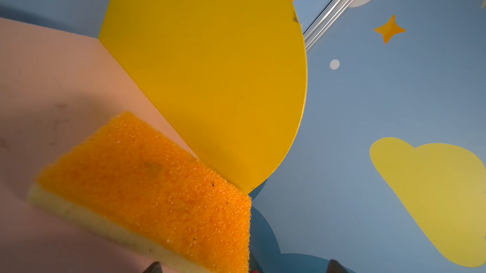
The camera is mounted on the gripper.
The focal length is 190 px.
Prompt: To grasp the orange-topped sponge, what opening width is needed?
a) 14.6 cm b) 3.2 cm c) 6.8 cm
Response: c) 6.8 cm

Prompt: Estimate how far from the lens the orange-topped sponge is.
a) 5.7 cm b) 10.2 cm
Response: b) 10.2 cm

